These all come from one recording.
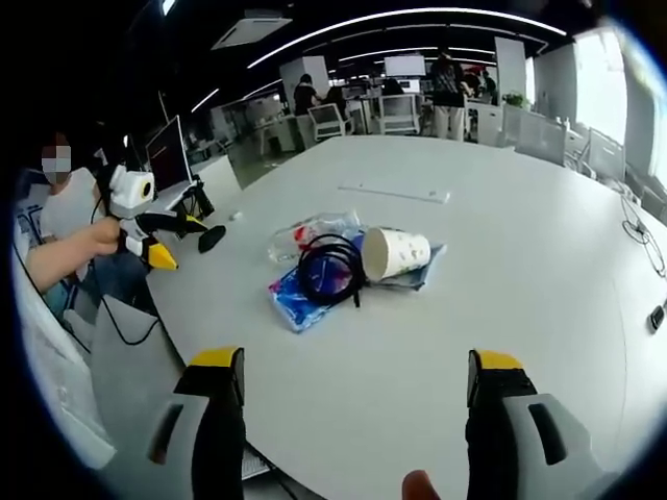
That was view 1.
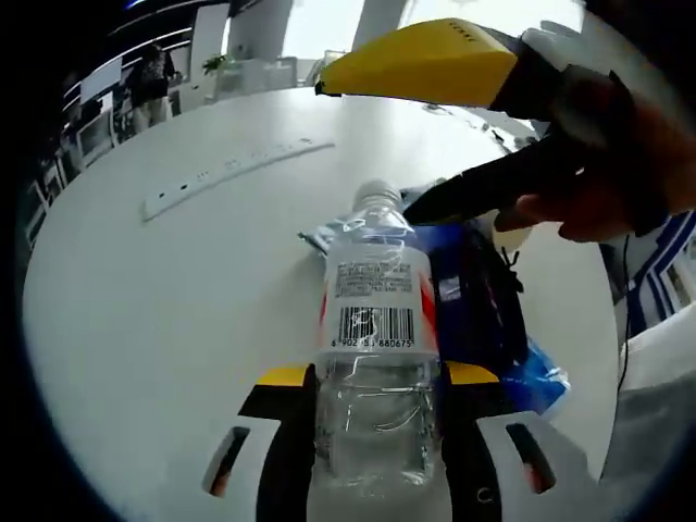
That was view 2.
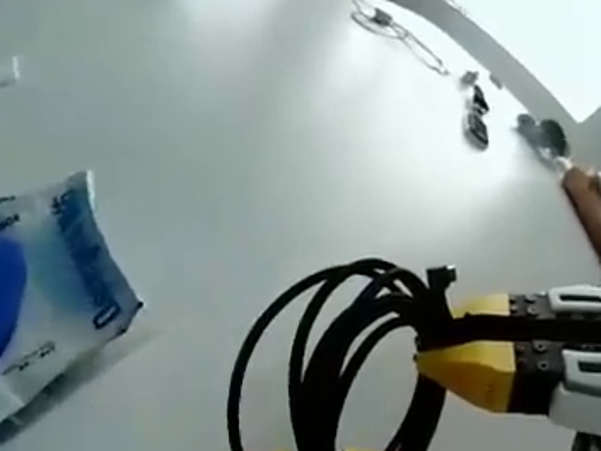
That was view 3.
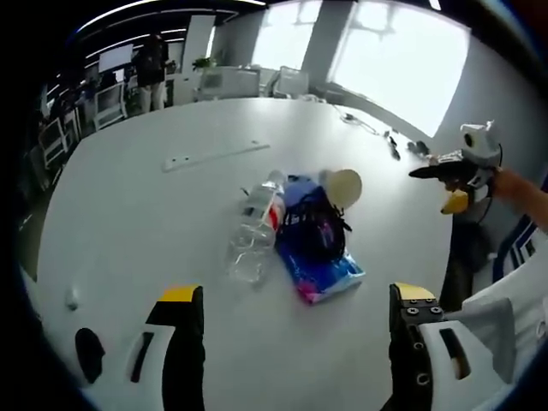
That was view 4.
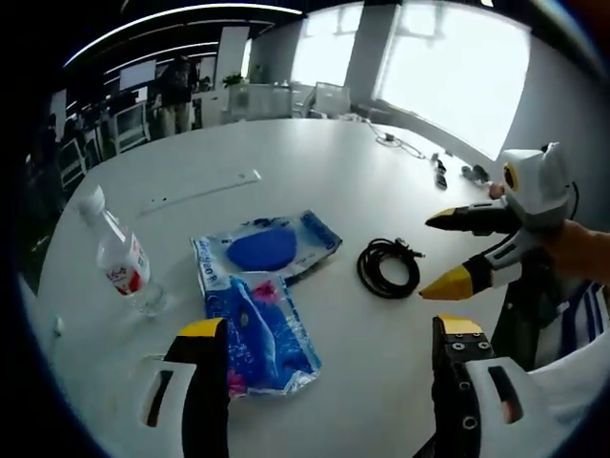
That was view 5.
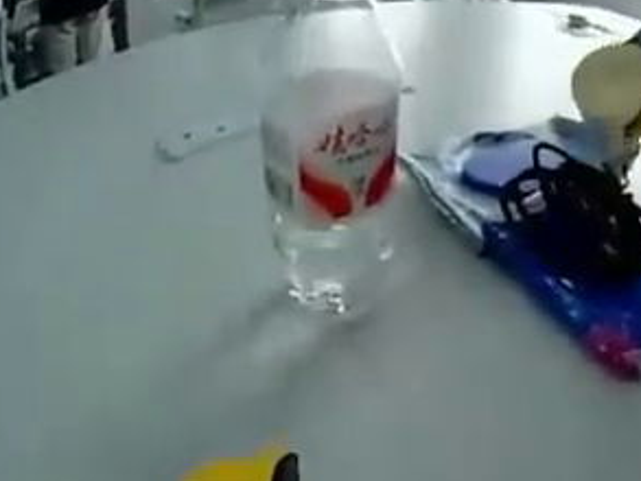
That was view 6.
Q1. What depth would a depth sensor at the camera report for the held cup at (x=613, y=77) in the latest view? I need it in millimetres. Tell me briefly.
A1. Close to 280 millimetres.

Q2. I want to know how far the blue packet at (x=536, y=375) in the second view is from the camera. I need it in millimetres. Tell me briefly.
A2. Roughly 128 millimetres.

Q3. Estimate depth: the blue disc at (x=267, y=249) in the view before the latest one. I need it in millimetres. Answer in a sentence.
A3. I'd estimate 287 millimetres.

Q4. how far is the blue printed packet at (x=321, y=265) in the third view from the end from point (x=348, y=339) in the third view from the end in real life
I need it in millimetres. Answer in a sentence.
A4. It's about 113 millimetres.

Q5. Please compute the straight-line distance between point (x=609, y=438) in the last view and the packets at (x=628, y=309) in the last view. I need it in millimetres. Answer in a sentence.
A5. That's roughly 75 millimetres.

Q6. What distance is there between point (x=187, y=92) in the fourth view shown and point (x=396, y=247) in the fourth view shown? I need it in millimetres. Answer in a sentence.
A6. It's about 2990 millimetres.

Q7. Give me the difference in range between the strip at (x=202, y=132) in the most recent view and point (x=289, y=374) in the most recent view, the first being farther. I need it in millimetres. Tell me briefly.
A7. 229 millimetres, approximately.

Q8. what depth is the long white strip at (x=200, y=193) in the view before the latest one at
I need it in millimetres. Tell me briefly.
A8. Maybe 371 millimetres.

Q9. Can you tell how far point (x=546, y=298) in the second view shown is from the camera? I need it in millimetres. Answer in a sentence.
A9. Its depth is about 207 millimetres.

